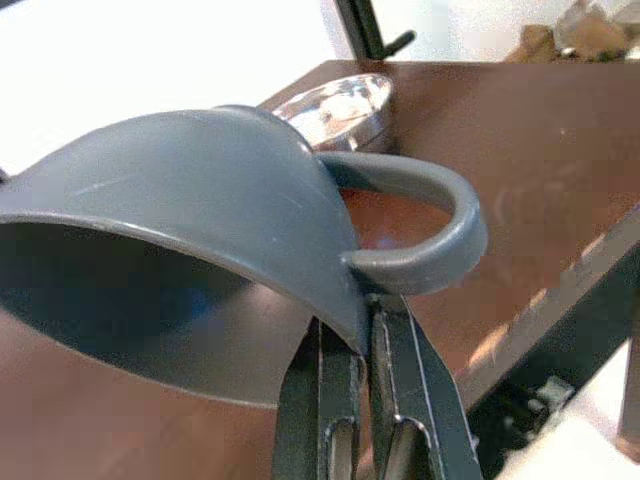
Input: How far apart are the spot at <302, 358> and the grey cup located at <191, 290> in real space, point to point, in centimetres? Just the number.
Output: 8
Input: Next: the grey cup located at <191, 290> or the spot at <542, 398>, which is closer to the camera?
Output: grey cup located at <191, 290>
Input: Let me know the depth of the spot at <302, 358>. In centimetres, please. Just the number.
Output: 8
